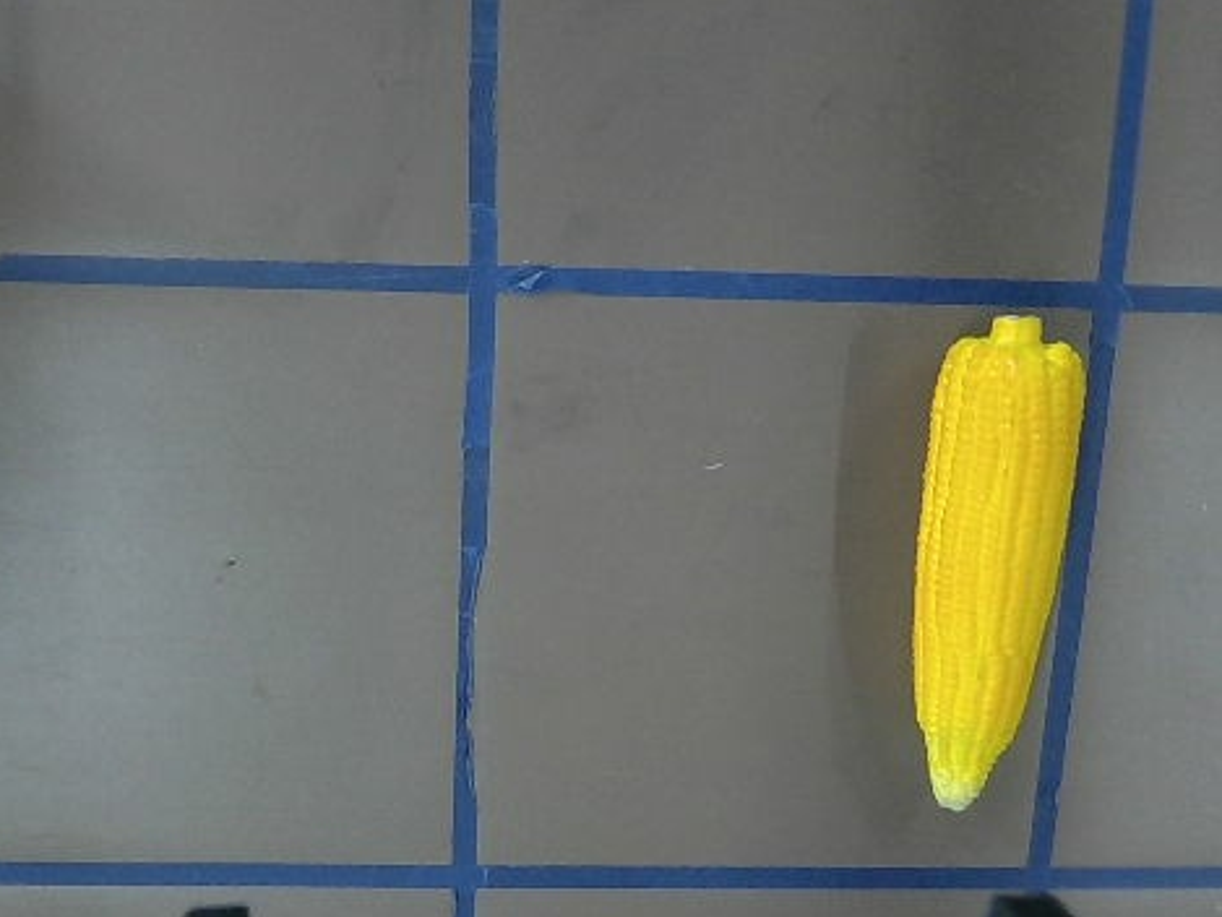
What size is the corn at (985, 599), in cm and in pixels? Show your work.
Physical span ~ 18.8 cm
Edge pixels: (962, 807), (1017, 315)
Span in the image = sqrt((1017 - 962)**2 + (807 - 315)**2) = 495 px
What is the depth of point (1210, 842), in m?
0.507
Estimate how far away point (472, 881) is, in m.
0.495
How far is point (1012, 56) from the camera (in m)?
0.438
